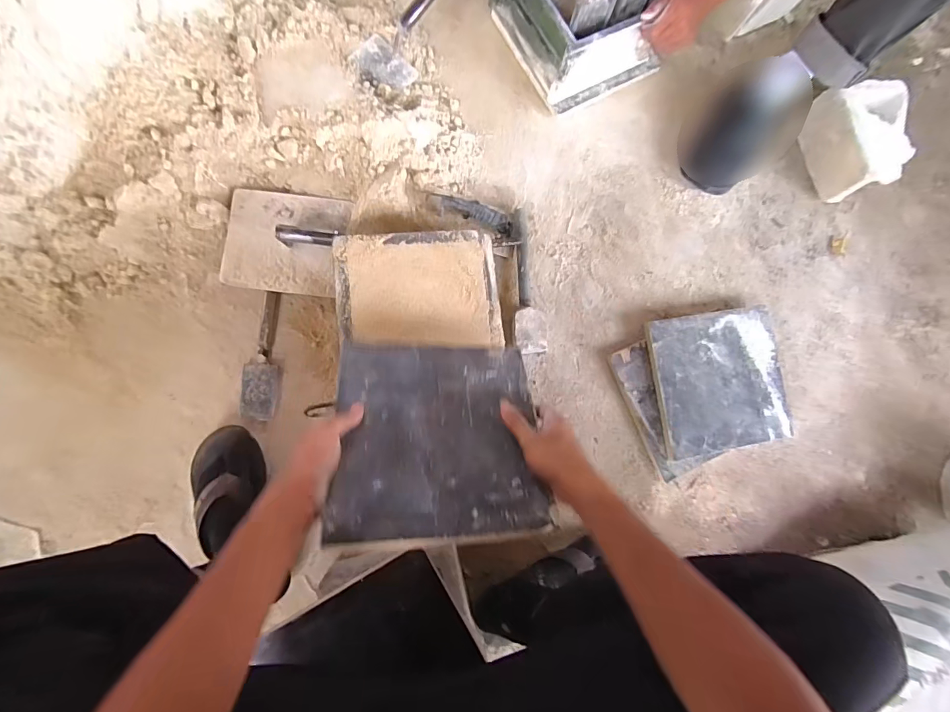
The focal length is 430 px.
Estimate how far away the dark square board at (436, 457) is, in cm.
48.6
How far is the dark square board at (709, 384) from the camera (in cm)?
78.2
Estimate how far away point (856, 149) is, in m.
0.79
